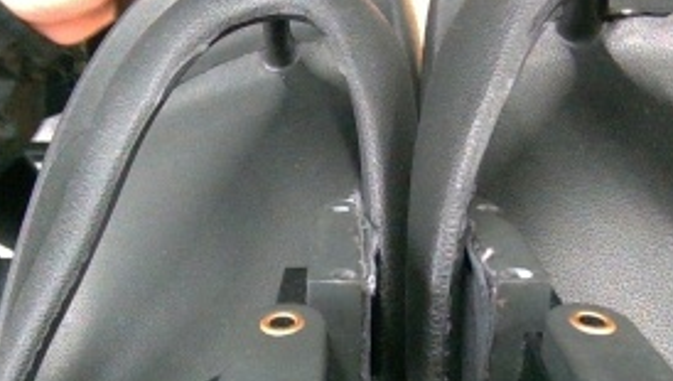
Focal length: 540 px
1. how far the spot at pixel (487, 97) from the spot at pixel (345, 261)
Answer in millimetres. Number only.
38
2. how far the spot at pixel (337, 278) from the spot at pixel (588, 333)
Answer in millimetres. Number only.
34
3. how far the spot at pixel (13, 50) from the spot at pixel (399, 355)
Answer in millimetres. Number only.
293
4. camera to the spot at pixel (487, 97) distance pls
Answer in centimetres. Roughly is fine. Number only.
9
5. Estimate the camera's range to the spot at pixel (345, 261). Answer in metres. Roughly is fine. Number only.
0.08
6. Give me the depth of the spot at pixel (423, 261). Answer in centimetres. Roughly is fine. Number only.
9
